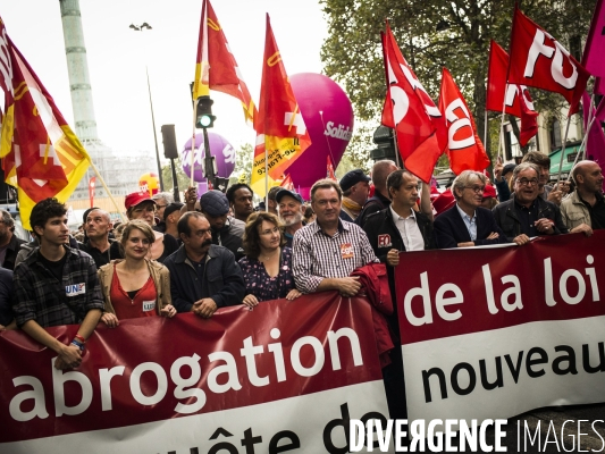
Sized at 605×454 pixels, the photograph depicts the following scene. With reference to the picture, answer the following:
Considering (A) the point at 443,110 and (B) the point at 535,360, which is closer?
(B) the point at 535,360

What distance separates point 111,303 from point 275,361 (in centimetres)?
117

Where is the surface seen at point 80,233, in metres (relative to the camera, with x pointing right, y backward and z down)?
(-3.40, -10.97, 0.10)

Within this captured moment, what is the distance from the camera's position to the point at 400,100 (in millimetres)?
6662

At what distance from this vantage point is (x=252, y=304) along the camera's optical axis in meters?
4.85

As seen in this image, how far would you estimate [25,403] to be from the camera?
4485 mm

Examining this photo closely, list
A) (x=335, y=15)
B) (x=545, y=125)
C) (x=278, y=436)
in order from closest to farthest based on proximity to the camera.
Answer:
(x=278, y=436), (x=335, y=15), (x=545, y=125)

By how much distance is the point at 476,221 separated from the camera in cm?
590

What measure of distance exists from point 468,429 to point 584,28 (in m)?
20.0

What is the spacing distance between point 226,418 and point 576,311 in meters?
2.79

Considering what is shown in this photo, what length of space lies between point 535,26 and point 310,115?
5058mm

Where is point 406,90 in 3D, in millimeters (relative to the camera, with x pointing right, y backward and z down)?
(981, -6732, -1285)

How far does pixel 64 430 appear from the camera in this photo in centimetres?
449

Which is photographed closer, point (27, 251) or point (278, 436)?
point (278, 436)

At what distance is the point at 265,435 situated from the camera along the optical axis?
468cm

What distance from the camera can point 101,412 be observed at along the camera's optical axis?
455 cm

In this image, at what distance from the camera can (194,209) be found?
24.5 ft

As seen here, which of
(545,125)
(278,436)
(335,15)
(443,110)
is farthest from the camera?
(545,125)

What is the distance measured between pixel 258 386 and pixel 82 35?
56.0 meters

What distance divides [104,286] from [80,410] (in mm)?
829

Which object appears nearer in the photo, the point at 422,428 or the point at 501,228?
the point at 422,428

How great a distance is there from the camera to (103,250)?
6.68 m

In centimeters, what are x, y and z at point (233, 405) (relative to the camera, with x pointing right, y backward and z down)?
(-45, -468, 117)
